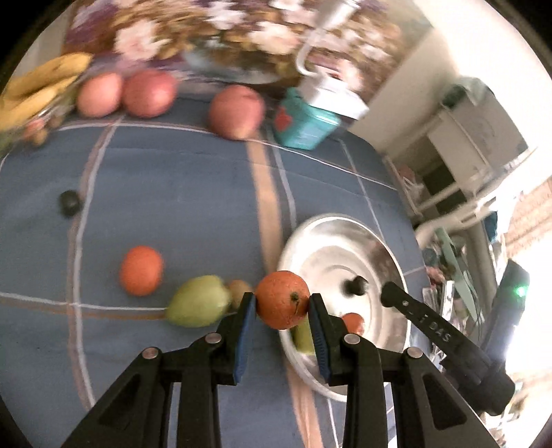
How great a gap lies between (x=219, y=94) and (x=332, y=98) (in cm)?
15.9

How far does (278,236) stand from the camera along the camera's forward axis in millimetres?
239

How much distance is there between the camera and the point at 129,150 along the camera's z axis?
7.18 inches

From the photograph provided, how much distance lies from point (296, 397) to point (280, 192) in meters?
0.241

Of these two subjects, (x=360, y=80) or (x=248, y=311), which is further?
(x=360, y=80)

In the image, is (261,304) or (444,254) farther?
(444,254)

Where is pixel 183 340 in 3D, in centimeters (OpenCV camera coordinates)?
(-8.1, 8.4, 15.2)

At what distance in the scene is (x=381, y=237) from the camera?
0.361 metres

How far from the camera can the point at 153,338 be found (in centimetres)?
14.0

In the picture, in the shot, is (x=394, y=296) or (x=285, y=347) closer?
(x=285, y=347)

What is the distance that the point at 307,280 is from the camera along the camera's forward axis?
0.793 feet

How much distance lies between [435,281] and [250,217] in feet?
1.595

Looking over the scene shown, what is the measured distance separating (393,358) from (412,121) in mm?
663

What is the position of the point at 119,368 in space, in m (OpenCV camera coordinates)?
(-0.130, 0.103, 0.112)

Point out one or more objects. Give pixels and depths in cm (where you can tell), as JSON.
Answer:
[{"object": "dark plum", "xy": [70, 202]}, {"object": "red-orange fruit", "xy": [140, 270], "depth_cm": 13.1}, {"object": "small brown fruit", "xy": [238, 288], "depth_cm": 17.4}, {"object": "steel bowl", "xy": [386, 253], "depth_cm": 29.7}, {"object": "green mango", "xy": [198, 304], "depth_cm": 14.5}]

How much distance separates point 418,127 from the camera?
47.9 cm

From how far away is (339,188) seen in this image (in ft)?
1.143

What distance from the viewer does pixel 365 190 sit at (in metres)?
0.399
